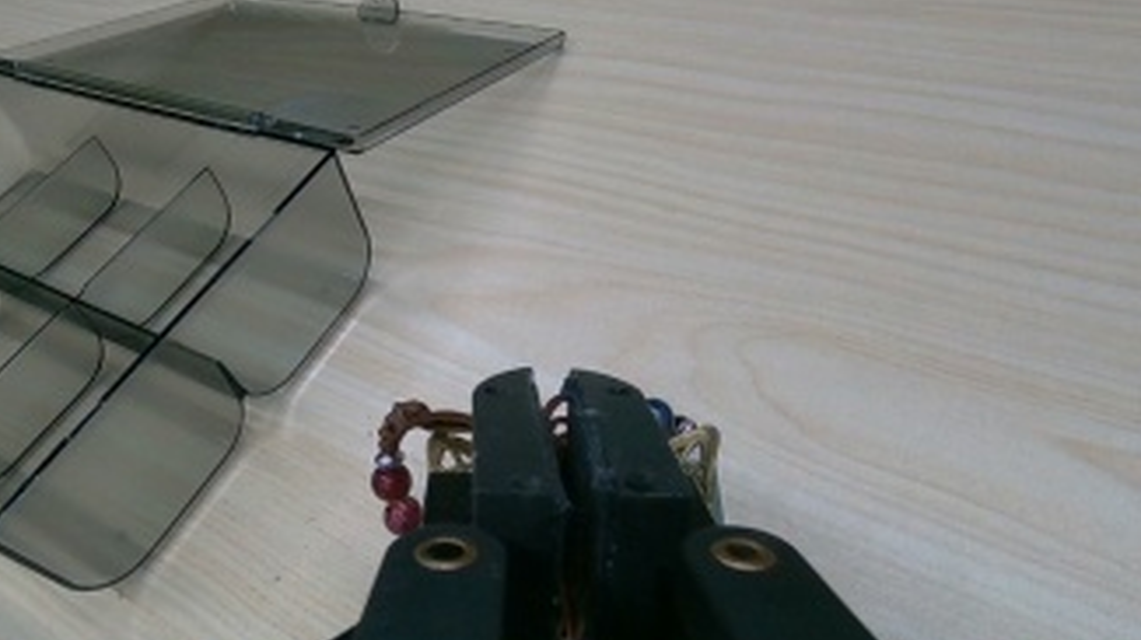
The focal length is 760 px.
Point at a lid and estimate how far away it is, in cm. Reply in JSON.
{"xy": [309, 71], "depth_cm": 31.2}
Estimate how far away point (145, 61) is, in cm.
34.5
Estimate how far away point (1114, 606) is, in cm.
14.2
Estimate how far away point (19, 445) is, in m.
0.220
